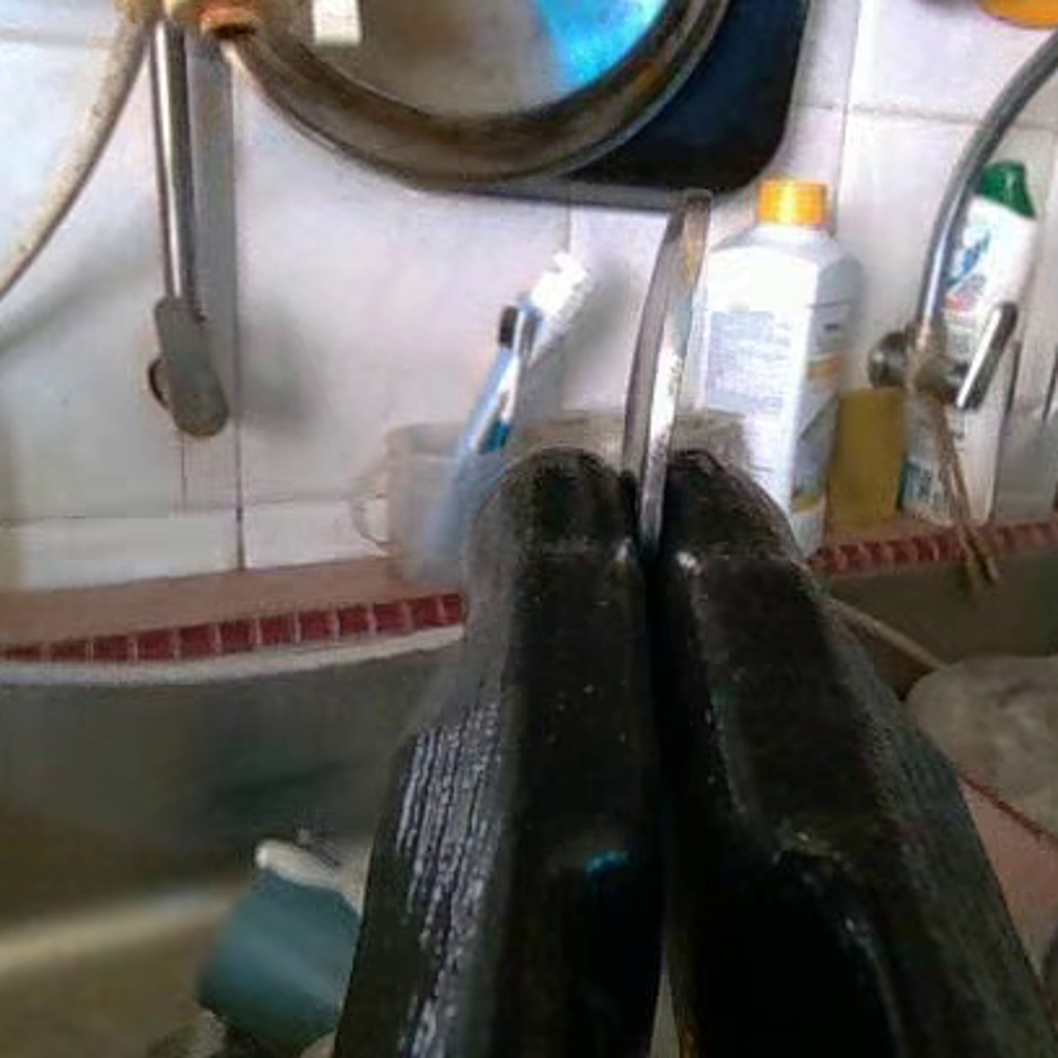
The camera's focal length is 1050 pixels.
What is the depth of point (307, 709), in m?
0.522
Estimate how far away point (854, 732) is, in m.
0.063
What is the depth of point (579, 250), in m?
0.618
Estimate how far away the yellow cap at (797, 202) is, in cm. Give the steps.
True size: about 3.7 cm
Endpoints: (757, 200), (825, 205)
Apparent size = sqrt((825 - 757)^2 + (205 - 200)^2) = 68 px
Distance = focal length * true size / apparent size = 1050 * 3.7 / 68 = 57.1 cm
